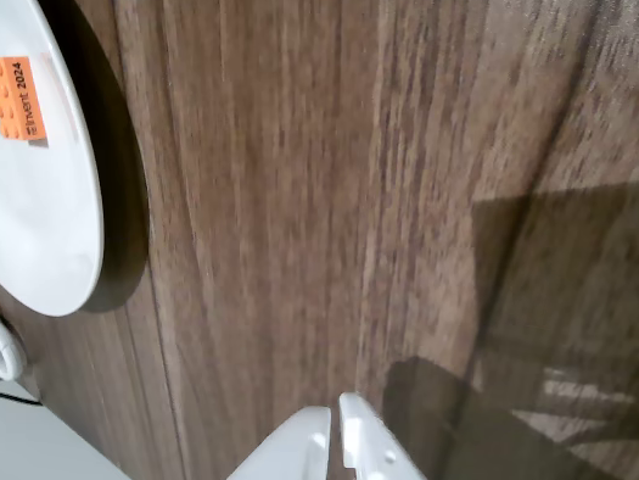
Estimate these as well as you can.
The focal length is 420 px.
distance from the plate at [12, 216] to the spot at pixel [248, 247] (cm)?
15.7 cm

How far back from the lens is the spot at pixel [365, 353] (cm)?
13.8 cm

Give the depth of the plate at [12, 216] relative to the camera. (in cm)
21.9 cm

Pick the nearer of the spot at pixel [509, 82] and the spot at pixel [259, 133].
the spot at pixel [509, 82]

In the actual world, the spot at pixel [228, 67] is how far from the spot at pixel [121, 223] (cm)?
9.7 cm

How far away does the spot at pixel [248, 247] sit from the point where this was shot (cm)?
15.2 cm

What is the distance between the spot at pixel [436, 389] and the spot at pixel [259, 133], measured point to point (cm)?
9.5 cm

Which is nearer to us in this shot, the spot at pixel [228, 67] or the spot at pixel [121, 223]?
the spot at pixel [228, 67]

